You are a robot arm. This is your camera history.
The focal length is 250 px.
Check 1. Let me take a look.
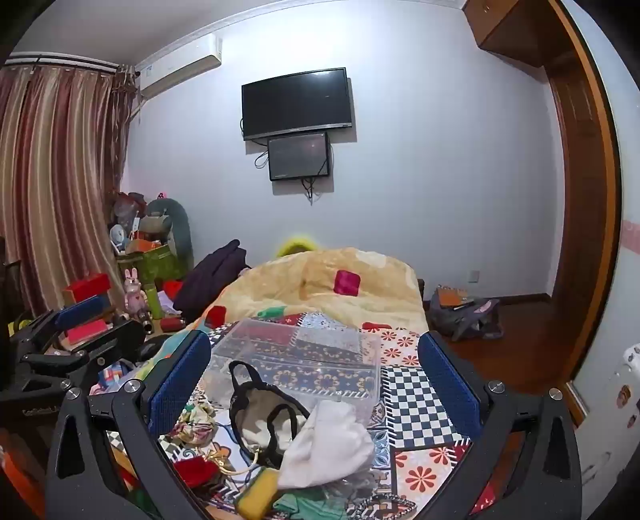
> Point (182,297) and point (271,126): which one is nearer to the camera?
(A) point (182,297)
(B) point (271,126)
A
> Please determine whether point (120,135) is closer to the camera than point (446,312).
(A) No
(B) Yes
A
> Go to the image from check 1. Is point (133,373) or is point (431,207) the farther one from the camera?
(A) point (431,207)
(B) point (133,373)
A
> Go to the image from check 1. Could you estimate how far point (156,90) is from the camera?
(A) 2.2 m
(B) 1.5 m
B
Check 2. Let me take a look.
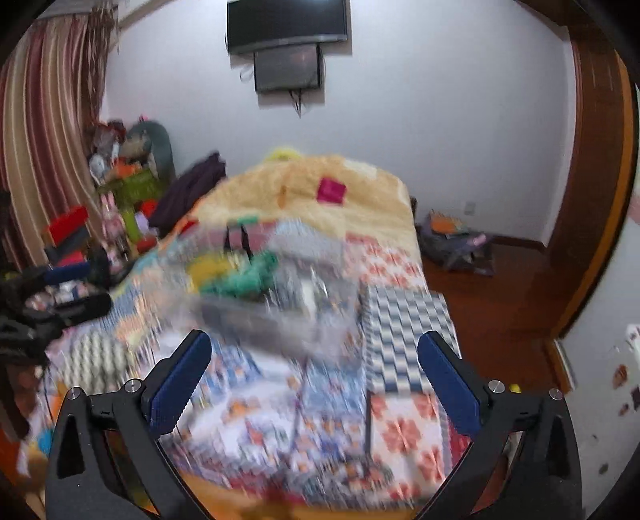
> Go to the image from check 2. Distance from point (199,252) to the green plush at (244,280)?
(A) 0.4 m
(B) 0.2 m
B
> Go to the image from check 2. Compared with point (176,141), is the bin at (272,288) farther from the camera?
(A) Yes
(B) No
B
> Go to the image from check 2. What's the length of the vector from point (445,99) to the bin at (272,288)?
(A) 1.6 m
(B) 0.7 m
A
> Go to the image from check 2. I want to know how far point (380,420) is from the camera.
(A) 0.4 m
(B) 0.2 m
B
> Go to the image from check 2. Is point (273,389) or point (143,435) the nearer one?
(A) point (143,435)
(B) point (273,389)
A
